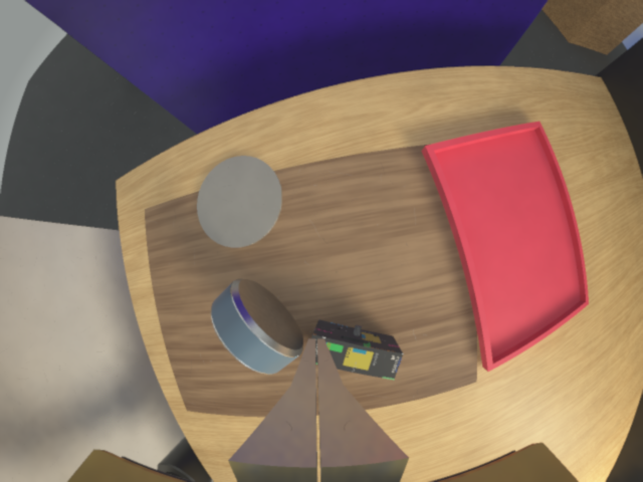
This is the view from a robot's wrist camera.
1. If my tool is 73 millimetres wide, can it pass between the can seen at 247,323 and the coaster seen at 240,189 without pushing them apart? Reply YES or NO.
NO
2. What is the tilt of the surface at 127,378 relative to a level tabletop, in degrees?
90°
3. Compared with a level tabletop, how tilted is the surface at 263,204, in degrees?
0°
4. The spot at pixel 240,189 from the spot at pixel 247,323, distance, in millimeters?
148 millimetres
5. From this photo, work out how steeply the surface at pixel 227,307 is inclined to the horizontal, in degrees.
36°
